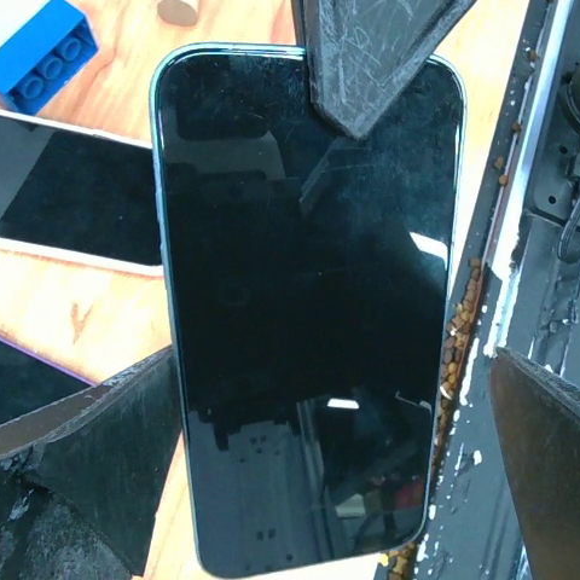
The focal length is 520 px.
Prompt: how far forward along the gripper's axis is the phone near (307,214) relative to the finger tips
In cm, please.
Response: 0.8 cm

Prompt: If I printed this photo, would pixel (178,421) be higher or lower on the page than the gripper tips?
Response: lower

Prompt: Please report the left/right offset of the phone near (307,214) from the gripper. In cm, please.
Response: left: 0.7 cm

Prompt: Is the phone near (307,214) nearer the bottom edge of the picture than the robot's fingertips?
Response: no

